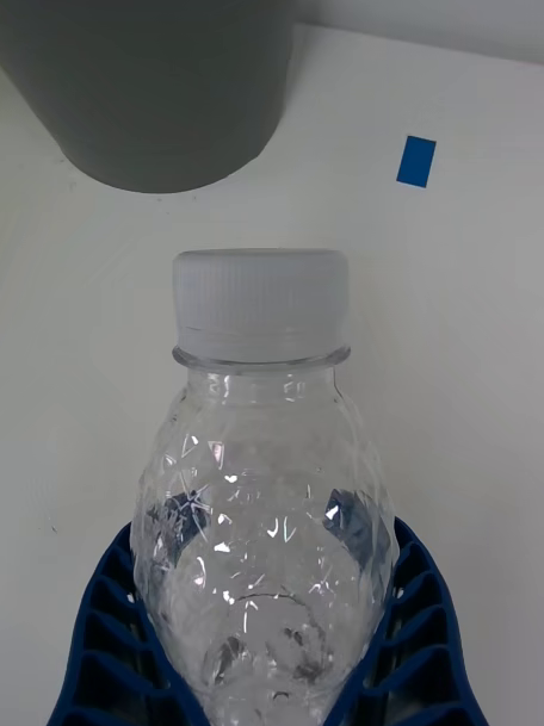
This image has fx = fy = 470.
I need the actual distance from pixel (x=430, y=324) to pixel (x=474, y=597), not the on-screen one. [millimeters]
~141 millimeters
Based on this photo, what's the distance between pixel (x=31, y=692) and pixel (x=10, y=705), in millimeters?
~10 millimeters
Would pixel (x=10, y=705) be more than 90 millimeters from the camera in this shot?
yes
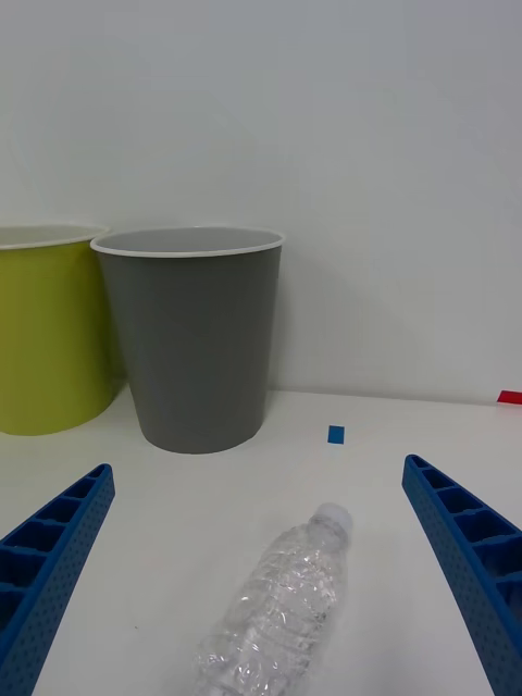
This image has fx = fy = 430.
I need the actual distance from pixel (x=339, y=181) to pixel (x=128, y=285), not the on-screen one. [millimeters]
~291 millimeters
Based on this photo, what's the distance between pixel (x=339, y=249) and pixel (x=448, y=418), in millimeters?
~263 millimeters
Would pixel (x=339, y=181) be more than 780 millimeters from the camera in this shot?
no
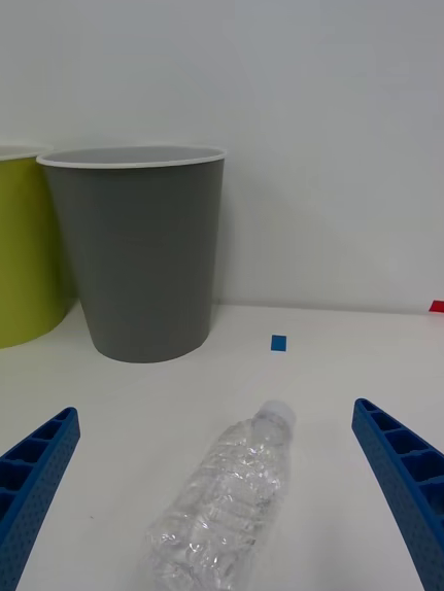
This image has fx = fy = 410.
I need the actual distance from pixel (x=300, y=3) to pixel (x=1, y=68), not the on-screen one. [millimeters]
~388 millimeters
Based on this photo, what's the distance between pixel (x=349, y=63) and pixel (x=161, y=55), in millimeters?
~230 millimeters
Would pixel (x=1, y=68) be more than 400 millimeters from the camera in this shot?
yes
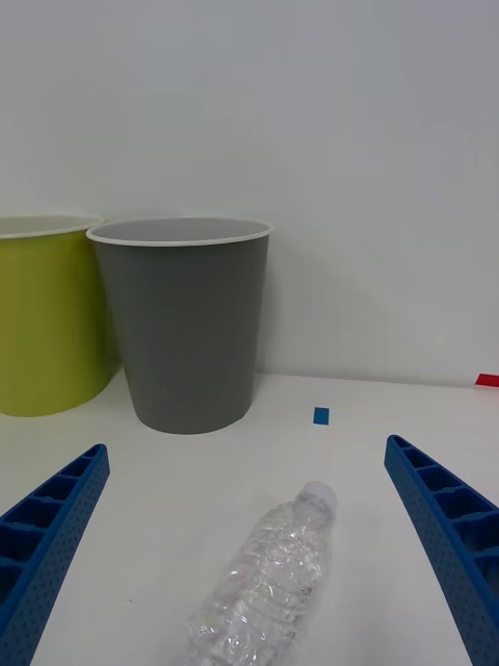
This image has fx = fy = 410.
I need the actual distance from pixel (x=52, y=221) to pixel (x=115, y=603), not the on-screen one. [millimeters]
~497 millimeters
Based on this photo, what's the distance between pixel (x=86, y=178) and pixel (x=125, y=561), in millimeters?
~486 millimeters
Would pixel (x=125, y=561) be more than 100 millimeters from the camera in this shot?
yes
